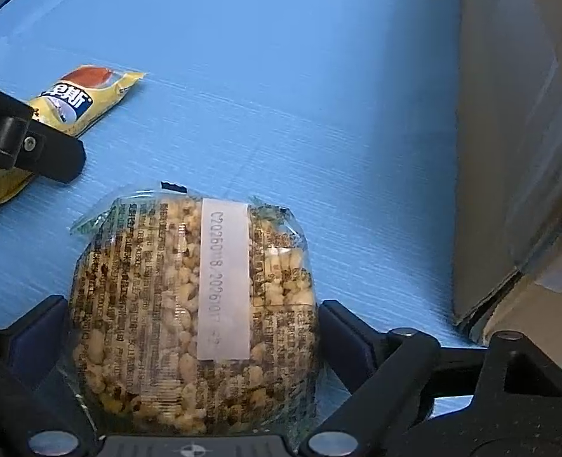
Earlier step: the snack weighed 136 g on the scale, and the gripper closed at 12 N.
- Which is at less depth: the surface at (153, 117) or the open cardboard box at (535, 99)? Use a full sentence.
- For the surface at (153, 117) versus the open cardboard box at (535, 99), closer to the camera is the open cardboard box at (535, 99).
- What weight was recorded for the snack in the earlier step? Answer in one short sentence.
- The snack's recorded weight was 136 g.
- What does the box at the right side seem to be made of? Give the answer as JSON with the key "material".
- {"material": "cardboard"}
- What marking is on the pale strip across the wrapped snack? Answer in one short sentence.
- The pale strip has a line of printed characters, mostly digits, running along it.
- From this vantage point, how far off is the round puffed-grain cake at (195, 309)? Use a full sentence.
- The image puts the round puffed-grain cake at (195, 309) at a depth of 12 cm.
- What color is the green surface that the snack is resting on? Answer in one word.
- Blue
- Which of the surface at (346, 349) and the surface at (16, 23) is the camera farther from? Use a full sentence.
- Of the surface at (346, 349) and the surface at (16, 23), the one sitting further away is the surface at (16, 23).
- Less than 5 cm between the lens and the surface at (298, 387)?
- no
